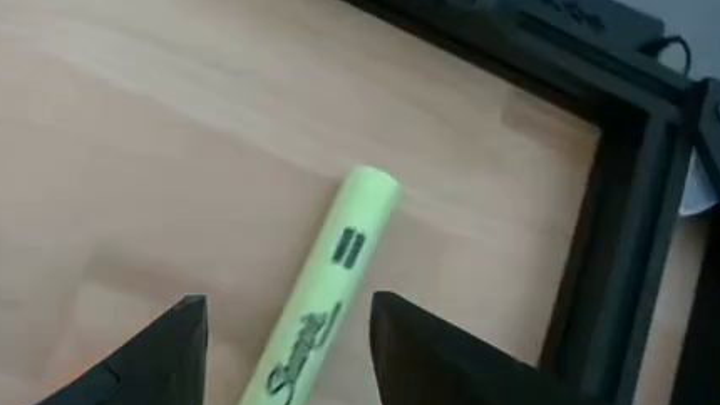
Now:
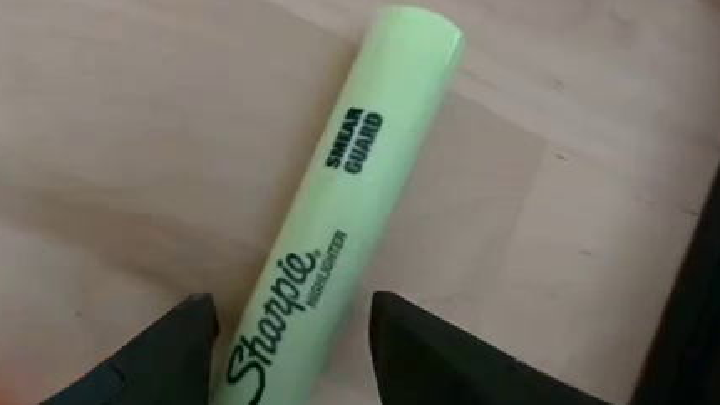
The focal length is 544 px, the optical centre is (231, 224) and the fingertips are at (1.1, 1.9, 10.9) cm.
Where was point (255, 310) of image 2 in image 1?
[281, 347]
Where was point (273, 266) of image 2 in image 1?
[293, 320]
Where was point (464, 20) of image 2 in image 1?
[396, 165]
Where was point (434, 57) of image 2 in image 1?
[384, 197]
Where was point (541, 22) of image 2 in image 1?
[442, 161]
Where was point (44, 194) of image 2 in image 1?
[135, 269]
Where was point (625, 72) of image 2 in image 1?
[499, 190]
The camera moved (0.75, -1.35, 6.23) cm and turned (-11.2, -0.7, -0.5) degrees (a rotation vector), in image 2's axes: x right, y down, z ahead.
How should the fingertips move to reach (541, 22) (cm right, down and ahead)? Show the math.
Same point in image 1: (442, 161)
Lens distortion: small
Corrected for the turn = (442, 161) rotated by (11.2, 0.7, 0.5) degrees = (460, 51)
Shift in x = 460 - 541 = -81 px
Pixels from centre = 460 - 231 = 229 px
Depth = (focal length * move right - pixels from centre * move ahead) / shift = (544 * 0.75 - 229 * 6.23) / (-81) = (408 - 1426.67) / (-81) = -1018.67 / (-81) = 12.6 cm
Right of the camera = (x - centre x) * depth / focal length = (541 - 231) * 12.6 / 544 = 7.2 cm
Down from the camera = (y - centre y) * depth / focal length = (22 - 224) * 12.6 / 544 = -4.7 cm
From the fingertips = (right, down, depth) - fingertips = (7.2, -4.7, 12.6) - (1.1, 1.9, 10.9) = (6.1, -6.6, 1.7) cm
Between the fingers? no
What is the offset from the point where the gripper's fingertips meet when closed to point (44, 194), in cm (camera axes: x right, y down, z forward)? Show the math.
Same point in image 1: (135, 269)
Lens distortion: small
Corrected for the turn = (135, 269) rotated by (11.2, 0.7, 0.5) degrees = (142, 161)
Shift in x = 142 - 44 = 98 px
Pixels from centre = 142 - 231 = -89 px
Depth = (focal length * move right - pixels from centre * move ahead) / shift = (544 * 0.75 - (-89) * 6.23) / 98 = (408 - (-554.47)) / 98 = 962.47 / 98 = 9.8 cm
Right of the camera = (x - centre x) * depth / focal length = (44 - 231) * 9.8 / 544 = -3.4 cm
Down from the camera = (y - centre y) * depth / focal length = (194 - 224) * 9.8 / 544 = -0.5 cm
From the fingertips = (right, down, depth) - fingertips = (-3.4, -0.5, 9.8) - (1.1, 1.9, 10.9) = (-4.5, -2.4, -1.1) cm
Between the fingers? no
